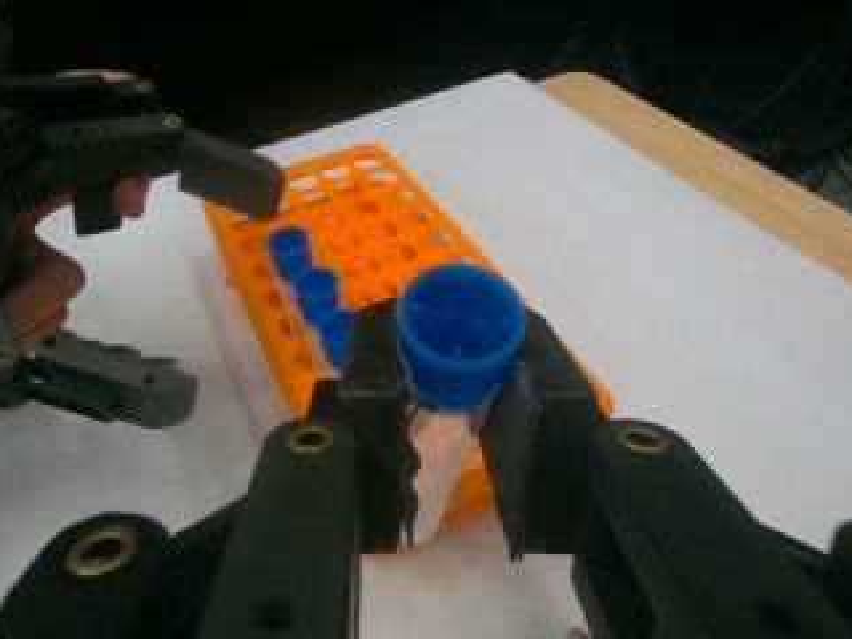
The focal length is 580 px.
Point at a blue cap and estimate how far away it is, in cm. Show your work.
Position in the image: (461, 315)
Endpoints: (461, 264), (461, 411)
Size in pixels = 411 - 264 = 147 px
Physical size ≈ 2.2 cm
Distance from the camera = focal length * physical size / size in pixels = 580 * 2.2 / 147 = 8.7 cm
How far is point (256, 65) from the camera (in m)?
1.03
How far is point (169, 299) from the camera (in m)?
0.37
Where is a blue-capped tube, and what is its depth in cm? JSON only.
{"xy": [318, 280], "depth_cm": 20.4}
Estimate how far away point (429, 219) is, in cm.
33.4
